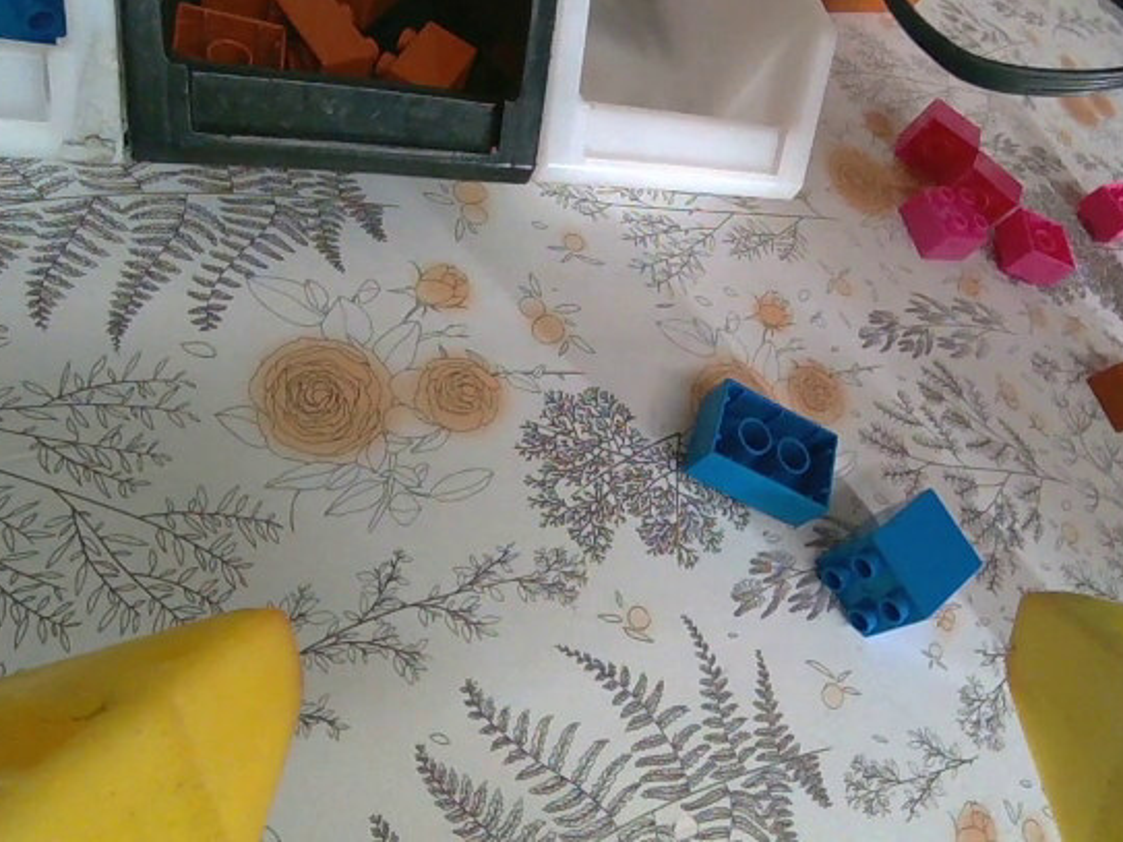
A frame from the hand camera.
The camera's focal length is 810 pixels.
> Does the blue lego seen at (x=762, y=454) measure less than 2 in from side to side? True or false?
True
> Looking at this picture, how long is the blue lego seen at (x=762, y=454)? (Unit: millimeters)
51 mm
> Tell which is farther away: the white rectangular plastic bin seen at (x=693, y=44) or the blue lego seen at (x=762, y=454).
The white rectangular plastic bin
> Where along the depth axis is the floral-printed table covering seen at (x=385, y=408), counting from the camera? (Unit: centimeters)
24.5 cm
